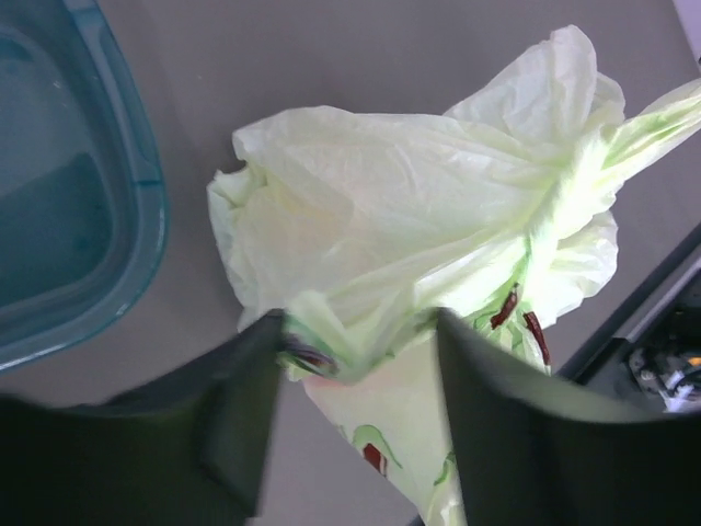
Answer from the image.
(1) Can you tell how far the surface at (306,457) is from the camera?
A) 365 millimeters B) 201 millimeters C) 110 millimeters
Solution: A
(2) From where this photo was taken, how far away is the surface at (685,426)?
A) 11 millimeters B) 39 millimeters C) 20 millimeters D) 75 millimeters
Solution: B
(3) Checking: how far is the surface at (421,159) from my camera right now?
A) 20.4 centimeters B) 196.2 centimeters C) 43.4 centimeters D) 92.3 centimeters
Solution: A
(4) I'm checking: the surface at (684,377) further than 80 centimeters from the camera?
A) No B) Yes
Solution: A
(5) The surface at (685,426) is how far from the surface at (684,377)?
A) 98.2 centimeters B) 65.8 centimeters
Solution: B
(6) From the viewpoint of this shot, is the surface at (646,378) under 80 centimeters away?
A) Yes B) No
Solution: A
